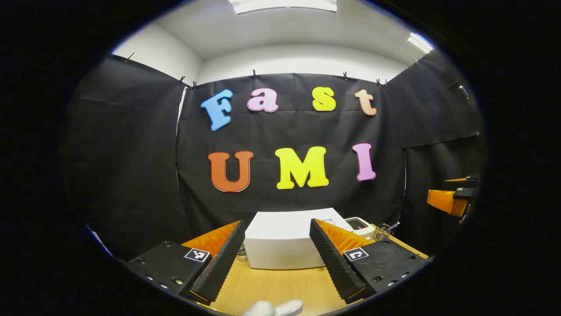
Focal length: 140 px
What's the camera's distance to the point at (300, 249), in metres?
0.399 metres
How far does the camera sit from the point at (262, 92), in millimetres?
944 millimetres
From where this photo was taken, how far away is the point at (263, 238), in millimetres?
405 millimetres
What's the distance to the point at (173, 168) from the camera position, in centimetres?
76.1 centimetres
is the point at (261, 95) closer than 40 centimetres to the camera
No
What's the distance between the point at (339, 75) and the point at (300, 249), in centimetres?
145.1 centimetres
